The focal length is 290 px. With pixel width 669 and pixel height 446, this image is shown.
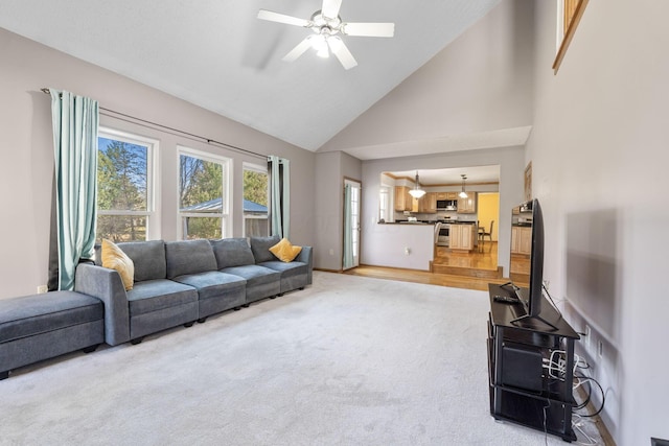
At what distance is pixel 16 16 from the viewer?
2408 mm

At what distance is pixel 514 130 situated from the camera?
15.3 feet

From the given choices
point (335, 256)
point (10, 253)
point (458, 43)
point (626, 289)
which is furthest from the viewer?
point (335, 256)

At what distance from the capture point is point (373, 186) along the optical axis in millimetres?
7051

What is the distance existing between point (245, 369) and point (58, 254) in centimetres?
220

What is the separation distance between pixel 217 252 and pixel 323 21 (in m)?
3.06

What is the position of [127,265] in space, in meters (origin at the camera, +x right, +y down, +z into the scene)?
(-2.00, 0.41, 2.76)

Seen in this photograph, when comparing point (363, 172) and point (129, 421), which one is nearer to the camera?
point (129, 421)

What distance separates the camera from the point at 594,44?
1.85m

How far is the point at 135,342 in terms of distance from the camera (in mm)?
2592

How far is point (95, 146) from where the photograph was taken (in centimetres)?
293

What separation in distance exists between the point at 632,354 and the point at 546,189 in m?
2.38

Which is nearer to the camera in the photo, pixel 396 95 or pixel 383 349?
pixel 383 349

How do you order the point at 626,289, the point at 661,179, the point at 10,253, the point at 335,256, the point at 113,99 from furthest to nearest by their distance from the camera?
the point at 335,256 → the point at 113,99 → the point at 10,253 → the point at 626,289 → the point at 661,179

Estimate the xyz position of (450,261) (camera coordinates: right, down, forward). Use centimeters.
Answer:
(277, 93, 685)

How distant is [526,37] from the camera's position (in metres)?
4.50

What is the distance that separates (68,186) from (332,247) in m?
4.44

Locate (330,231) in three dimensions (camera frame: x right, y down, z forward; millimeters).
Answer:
(-81, 185, 6316)

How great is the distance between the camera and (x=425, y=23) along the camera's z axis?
4.28 meters

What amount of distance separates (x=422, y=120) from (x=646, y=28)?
13.5 ft

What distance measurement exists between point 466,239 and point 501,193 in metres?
3.28

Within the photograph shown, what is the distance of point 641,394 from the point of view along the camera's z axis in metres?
1.24

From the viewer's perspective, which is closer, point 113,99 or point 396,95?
point 113,99
